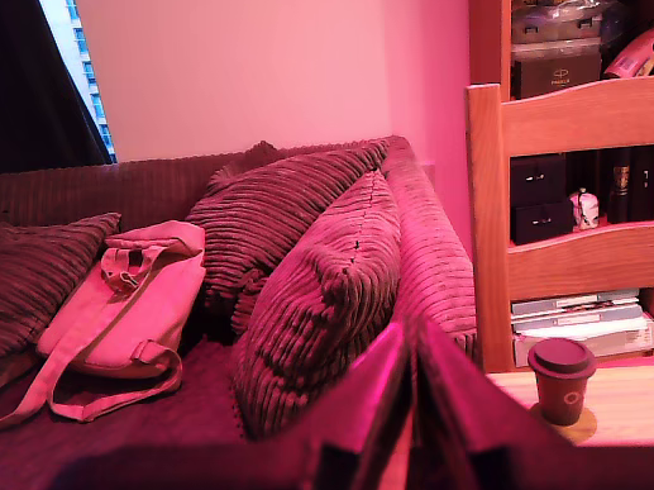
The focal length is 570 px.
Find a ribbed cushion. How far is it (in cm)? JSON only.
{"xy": [324, 305], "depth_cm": 71.7}
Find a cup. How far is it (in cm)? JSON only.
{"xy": [563, 365], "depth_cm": 30.8}
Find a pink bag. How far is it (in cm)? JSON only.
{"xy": [115, 328], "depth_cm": 90.5}
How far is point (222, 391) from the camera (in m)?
0.902
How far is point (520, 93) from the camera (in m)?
1.236
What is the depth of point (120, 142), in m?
1.439
